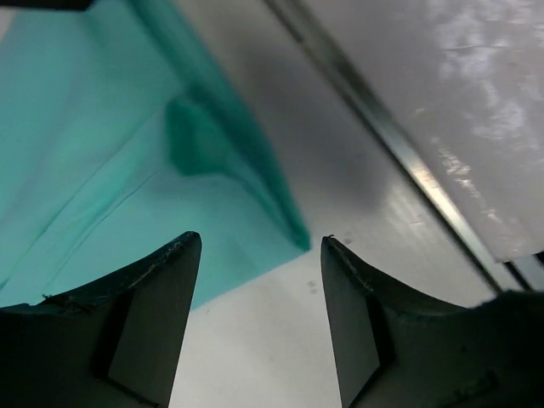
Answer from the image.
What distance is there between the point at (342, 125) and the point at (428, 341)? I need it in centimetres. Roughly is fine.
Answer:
Straight line: 14 centimetres.
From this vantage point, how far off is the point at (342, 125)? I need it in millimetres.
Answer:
The depth is 170 millimetres.
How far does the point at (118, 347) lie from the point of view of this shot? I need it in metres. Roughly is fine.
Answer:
0.07 metres.
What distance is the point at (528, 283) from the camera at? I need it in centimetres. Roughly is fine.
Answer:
Somewhere near 18 centimetres.
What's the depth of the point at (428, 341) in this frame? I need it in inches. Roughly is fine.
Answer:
2 inches from the camera.
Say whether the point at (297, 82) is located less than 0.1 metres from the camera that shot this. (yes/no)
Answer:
no
